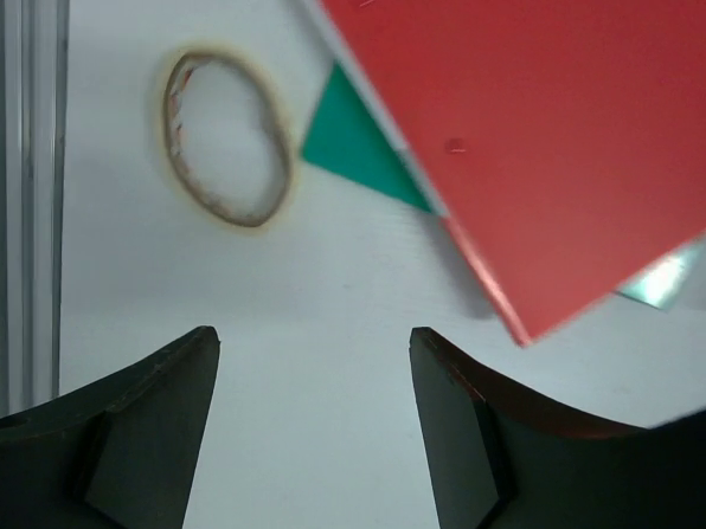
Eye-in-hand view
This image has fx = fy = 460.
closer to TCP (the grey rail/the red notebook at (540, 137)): The red notebook.
